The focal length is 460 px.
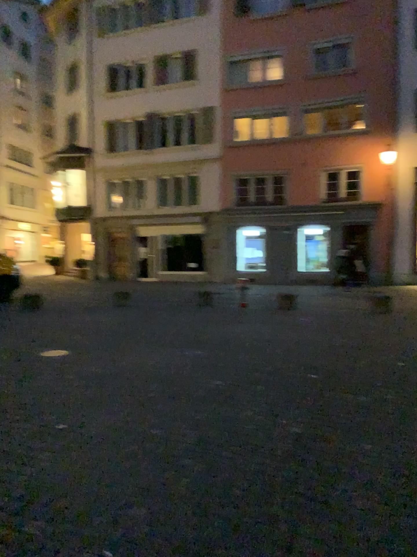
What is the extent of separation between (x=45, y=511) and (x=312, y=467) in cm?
150

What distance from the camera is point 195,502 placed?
239 cm

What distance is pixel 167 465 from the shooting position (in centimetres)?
279

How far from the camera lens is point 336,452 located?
9.59 feet

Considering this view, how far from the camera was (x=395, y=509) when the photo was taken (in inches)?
89.4

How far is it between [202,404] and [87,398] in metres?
1.03

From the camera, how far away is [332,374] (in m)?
4.57

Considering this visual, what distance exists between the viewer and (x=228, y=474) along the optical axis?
2682mm

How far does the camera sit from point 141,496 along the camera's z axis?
2459mm

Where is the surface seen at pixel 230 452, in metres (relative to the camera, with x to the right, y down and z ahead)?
(0.15, 1.16, 2.96)

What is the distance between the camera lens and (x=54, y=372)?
484cm

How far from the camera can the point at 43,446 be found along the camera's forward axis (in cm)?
309

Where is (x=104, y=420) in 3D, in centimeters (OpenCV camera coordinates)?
(-79, 113, 353)

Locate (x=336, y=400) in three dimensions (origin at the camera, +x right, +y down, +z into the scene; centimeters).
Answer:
(108, 107, 386)
